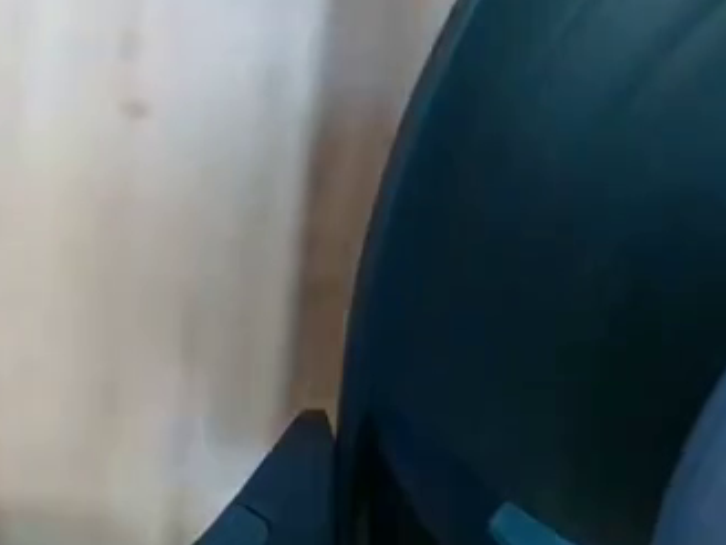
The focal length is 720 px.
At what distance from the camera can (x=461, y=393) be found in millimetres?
118

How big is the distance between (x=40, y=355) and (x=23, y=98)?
46 mm

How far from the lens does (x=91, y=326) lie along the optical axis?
0.413ft

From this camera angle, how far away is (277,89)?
0.406ft

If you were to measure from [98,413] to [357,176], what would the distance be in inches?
2.52

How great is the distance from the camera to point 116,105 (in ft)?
0.402

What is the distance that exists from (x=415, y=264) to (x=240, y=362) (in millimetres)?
37

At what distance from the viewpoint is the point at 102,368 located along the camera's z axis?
0.127 metres

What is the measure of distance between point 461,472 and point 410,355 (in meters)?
0.033

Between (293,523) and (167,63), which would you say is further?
(167,63)

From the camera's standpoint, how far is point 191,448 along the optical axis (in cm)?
12.9

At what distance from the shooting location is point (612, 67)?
118 millimetres

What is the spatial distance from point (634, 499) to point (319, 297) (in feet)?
0.213

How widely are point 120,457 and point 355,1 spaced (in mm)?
91

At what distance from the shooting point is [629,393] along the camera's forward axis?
12.6cm

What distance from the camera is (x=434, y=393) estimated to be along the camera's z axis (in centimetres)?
11.7

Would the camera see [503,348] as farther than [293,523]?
Yes

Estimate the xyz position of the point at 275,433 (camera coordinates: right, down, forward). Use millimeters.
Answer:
(-16, 30, 130)

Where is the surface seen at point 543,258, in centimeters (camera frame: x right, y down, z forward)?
(2.9, -0.2, 12.0)

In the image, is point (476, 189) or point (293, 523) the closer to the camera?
point (293, 523)

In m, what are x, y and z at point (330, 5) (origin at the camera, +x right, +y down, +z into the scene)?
(-0.006, -0.044, 0.123)
